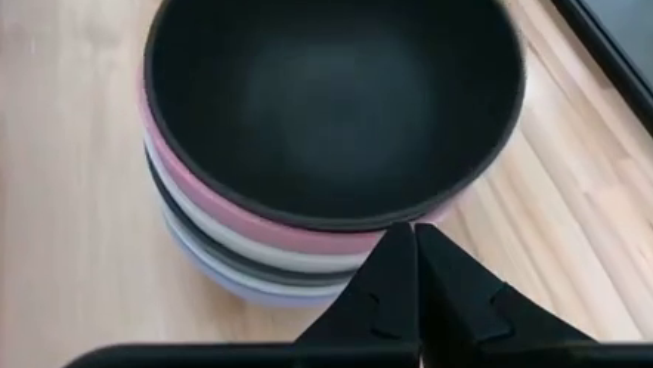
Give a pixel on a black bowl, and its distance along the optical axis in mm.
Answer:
(334, 67), 232 mm

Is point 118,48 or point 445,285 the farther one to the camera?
point 118,48

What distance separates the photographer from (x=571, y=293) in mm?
322

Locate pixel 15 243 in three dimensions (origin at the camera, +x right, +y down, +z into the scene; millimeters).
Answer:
(-179, 34, 297)

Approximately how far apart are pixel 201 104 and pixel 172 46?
27 millimetres

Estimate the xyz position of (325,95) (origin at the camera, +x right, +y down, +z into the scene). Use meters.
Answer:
(0.000, -0.042, 0.229)

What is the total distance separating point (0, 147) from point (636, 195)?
47.0 cm

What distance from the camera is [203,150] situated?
0.669ft

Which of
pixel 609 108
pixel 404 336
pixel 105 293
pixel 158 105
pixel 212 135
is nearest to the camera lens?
pixel 404 336

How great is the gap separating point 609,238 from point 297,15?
0.29 metres

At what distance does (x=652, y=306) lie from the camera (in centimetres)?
32.5

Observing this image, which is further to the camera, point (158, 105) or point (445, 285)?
point (158, 105)

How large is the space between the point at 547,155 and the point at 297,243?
0.29 m

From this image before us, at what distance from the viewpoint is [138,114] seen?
35.2cm

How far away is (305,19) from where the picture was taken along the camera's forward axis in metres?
0.23

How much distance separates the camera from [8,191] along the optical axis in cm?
31.2

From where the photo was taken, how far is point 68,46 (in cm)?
37.7

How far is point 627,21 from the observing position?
198.4 centimetres
